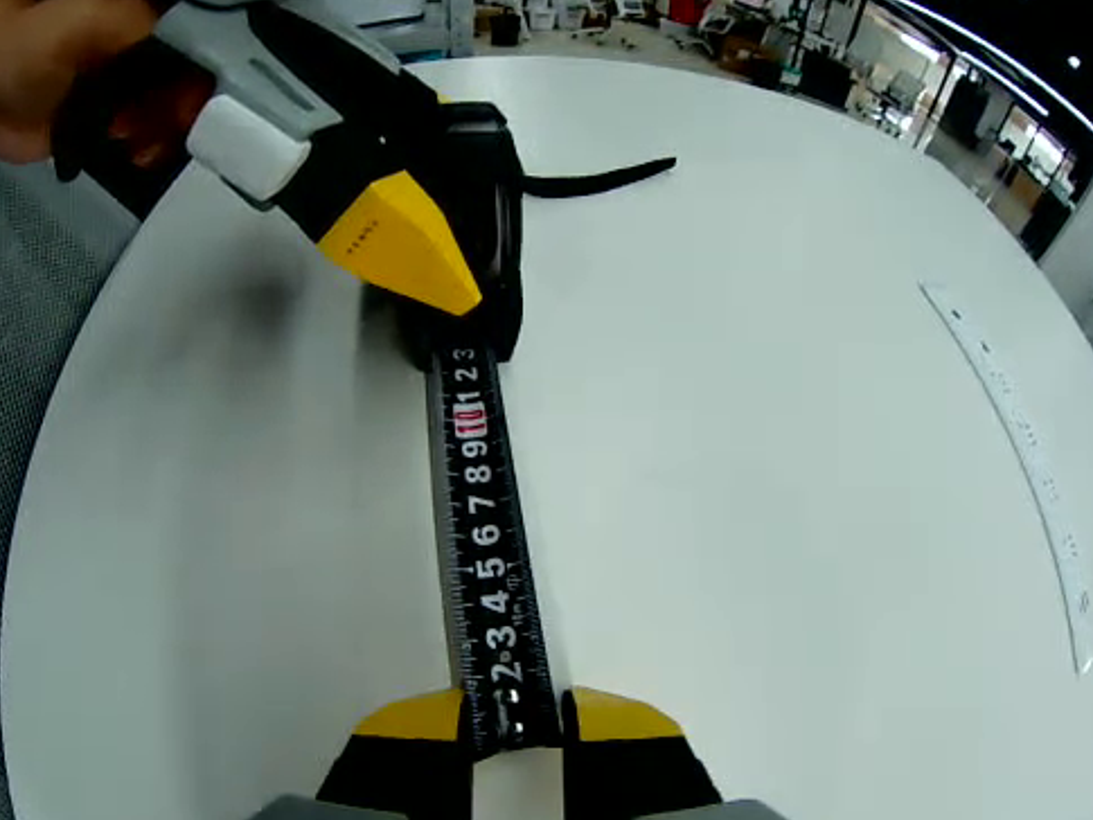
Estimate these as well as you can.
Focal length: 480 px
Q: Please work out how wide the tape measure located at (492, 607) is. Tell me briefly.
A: Roughly 2.3 cm.
